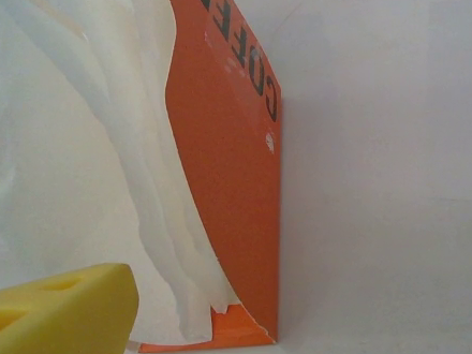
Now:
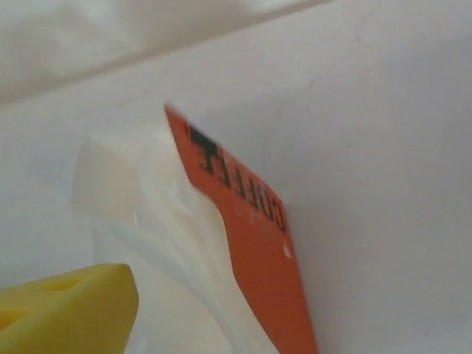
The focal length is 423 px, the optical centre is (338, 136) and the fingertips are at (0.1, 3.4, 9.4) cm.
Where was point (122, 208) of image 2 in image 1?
out of view
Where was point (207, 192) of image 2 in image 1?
out of view
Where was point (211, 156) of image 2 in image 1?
out of view
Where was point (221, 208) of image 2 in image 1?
[179, 13]
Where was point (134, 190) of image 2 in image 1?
out of view
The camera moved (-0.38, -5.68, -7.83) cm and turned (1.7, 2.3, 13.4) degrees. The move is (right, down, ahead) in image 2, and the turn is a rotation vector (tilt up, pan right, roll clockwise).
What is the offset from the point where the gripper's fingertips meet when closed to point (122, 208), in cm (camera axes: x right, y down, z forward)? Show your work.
Match in image 1: out of view, so can't triangulate
Depth ≈ 20.8 cm
Right of the camera = (x − centre x) × depth ÷ focal length = (122 − 338) × 20.8 ÷ 423 = -10.6 cm
Down from the camera = (y − centre y) × depth ÷ focal length = (208 − 136) × 20.8 ÷ 423 = 3.5 cm
Offset = (right, down, depth) − fingertips = (-10.6, 3.5, 20.8) − (0.1, 3.4, 9.4) = (-10.7, 0.1, 11.4) cm
Between the fingers? no
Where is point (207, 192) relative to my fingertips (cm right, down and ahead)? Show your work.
Match in image 1: out of view, so can't triangulate
Depth ≈ 20.4 cm
Right of the camera = (x − centre x) × depth ÷ focal length = (207 − 338) × 20.4 ÷ 423 = -6.3 cm
Down from the camera = (y − centre y) × depth ÷ focal length = (192 − 136) × 20.4 ÷ 423 = 2.7 cm
Offset = (right, down, depth) − fingertips = (-6.3, 2.7, 20.4) − (0.1, 3.4, 9.4) = (-6.4, -0.7, 11.0) cm
Between the fingers? no
